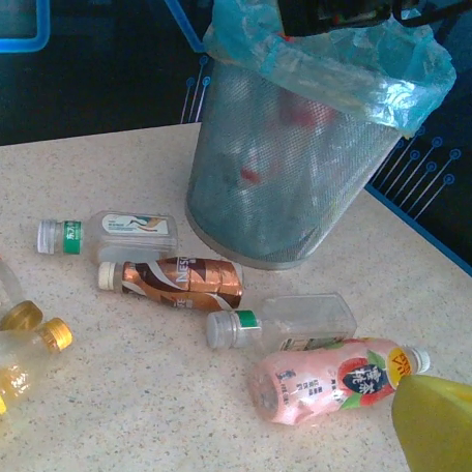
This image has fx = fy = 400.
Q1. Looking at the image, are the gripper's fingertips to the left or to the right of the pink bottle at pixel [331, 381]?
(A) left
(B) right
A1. (A) left

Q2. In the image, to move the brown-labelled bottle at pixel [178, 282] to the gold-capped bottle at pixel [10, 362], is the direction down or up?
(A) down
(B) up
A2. (A) down

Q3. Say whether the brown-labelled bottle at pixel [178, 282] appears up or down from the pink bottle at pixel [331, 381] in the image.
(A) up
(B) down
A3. (A) up

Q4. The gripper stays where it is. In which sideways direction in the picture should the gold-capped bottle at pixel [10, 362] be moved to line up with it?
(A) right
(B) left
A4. (A) right

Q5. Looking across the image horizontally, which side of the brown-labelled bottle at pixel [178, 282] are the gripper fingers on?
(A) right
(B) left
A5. (A) right

